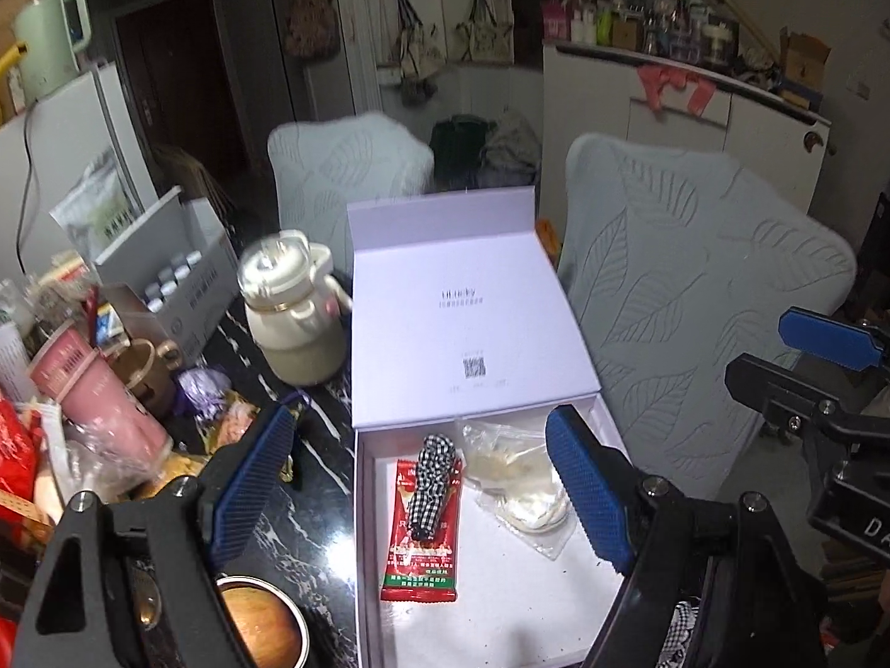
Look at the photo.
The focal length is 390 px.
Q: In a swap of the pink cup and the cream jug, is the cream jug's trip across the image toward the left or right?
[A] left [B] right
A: [A] left
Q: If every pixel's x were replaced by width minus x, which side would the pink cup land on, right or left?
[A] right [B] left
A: [A] right
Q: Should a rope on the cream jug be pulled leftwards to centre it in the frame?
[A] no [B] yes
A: [A] no
